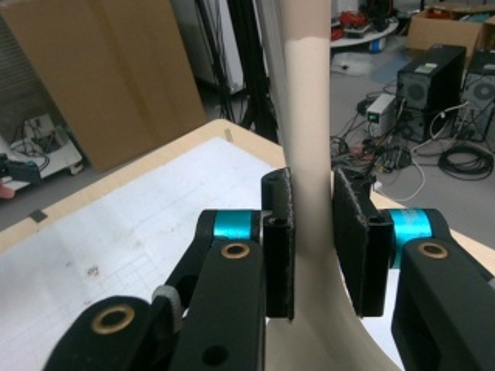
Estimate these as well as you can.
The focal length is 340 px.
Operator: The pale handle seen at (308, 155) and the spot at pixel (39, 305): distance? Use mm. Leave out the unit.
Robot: 522
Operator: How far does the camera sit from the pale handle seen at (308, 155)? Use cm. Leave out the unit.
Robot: 10.3
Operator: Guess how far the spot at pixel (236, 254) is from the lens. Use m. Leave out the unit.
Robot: 0.069
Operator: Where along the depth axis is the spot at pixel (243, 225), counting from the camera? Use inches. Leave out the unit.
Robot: 3.3
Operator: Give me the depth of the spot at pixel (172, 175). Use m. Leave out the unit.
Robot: 0.675
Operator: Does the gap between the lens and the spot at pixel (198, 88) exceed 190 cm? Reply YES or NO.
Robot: YES
